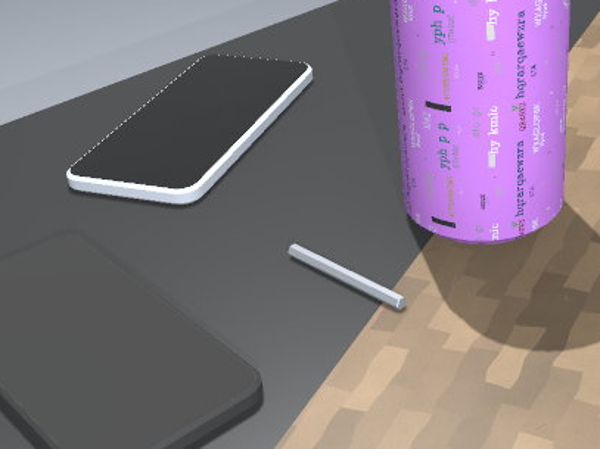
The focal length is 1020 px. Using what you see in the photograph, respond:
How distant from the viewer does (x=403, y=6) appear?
0.38m

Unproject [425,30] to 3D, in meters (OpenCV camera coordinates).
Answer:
(0.046, -0.072, 0.379)

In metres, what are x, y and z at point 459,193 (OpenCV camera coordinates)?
(0.064, -0.013, 0.409)

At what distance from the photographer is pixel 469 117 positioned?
389mm

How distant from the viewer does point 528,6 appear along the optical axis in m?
0.37

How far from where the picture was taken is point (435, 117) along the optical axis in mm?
396

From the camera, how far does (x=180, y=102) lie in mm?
558

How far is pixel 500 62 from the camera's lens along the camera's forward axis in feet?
1.23

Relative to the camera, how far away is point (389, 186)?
18.75 inches

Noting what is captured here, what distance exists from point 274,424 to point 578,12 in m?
0.39

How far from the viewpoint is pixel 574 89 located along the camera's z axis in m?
0.54

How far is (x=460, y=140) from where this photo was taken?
1.298ft

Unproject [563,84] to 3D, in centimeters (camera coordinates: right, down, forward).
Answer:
(10.5, -5.6, 39.9)
